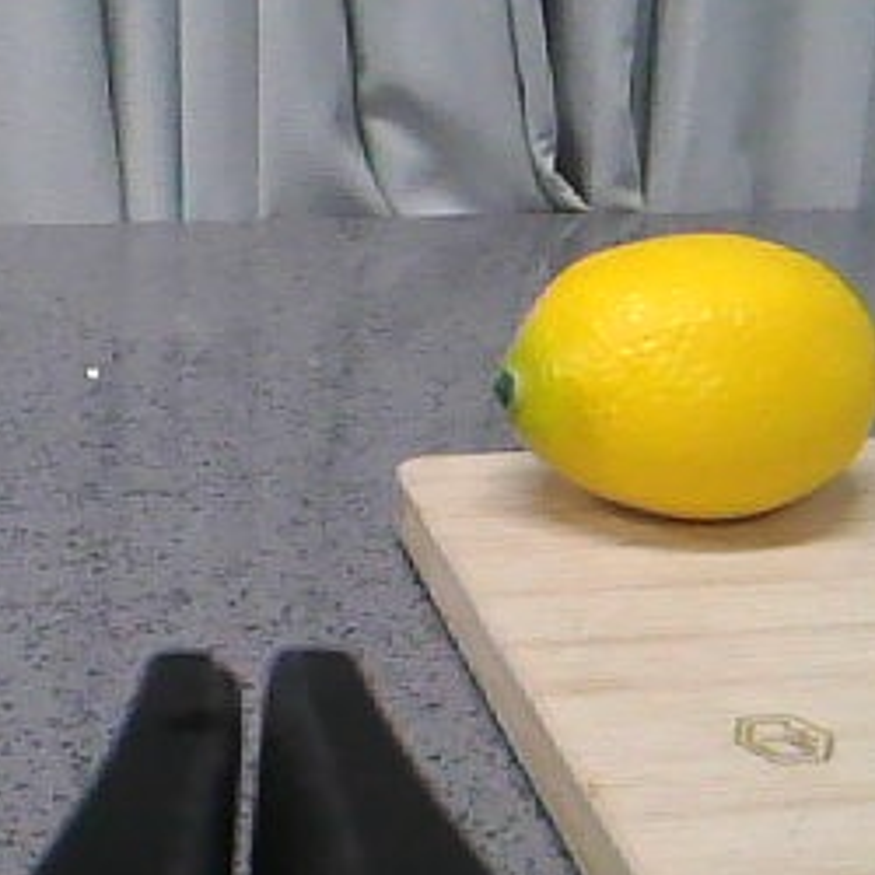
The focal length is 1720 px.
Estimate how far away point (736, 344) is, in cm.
36.9
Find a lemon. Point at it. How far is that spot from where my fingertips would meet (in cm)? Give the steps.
Where the fingertips would meet: pixel (248, 772), depth ≈ 11.6 cm
Lemon: pixel (698, 372), depth ≈ 36.7 cm
Ahead = object depth − fingertip depth = 36.7 − 11.6 = 25.1 cm
Right of the fingertips ≈ 9.5 cm
Down from the fingertips ≈ -1.4 cm
Straight-line distance = √(ahead² + right² + down²) = √(25.1² + 9.5² + (-1.4)²) = 26.9 cm
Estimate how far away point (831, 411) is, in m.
0.375
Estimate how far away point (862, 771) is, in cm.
29.7
